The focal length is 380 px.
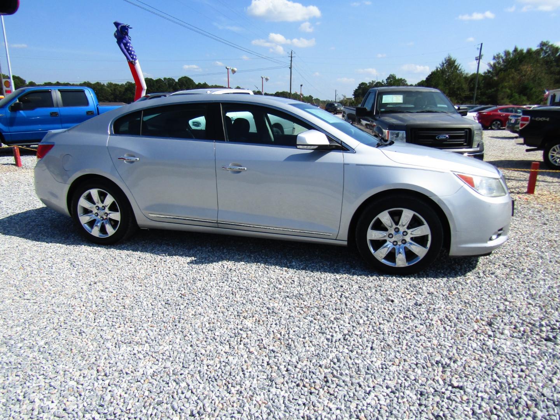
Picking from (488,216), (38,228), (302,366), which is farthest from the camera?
(38,228)

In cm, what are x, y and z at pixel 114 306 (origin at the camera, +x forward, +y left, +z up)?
(307, 132, -77)

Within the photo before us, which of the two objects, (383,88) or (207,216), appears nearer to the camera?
(207,216)

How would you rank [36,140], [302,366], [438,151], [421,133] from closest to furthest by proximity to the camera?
1. [302,366]
2. [438,151]
3. [421,133]
4. [36,140]

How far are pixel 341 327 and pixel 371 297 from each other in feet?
1.78

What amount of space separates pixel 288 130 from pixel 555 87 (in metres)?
68.6

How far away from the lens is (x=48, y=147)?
176 inches

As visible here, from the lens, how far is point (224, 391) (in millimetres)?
2156

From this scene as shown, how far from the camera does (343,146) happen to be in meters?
3.61

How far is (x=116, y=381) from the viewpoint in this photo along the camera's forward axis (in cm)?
223

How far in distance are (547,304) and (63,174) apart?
4.92 m

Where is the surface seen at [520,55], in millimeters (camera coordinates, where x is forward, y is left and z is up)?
(67438, -42257, 27089)

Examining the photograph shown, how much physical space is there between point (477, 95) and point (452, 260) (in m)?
61.1

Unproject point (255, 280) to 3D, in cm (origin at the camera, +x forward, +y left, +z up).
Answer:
(350, 22, -65)

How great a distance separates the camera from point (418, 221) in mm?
3488

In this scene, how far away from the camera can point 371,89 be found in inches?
356

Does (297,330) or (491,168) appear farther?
(491,168)

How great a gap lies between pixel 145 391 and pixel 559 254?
4.27m

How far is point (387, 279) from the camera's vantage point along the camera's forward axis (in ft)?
11.6

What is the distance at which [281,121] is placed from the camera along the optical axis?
3820 mm

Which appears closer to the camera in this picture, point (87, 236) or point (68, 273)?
point (68, 273)

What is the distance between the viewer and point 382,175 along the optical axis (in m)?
3.46

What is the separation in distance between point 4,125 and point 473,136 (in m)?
12.4
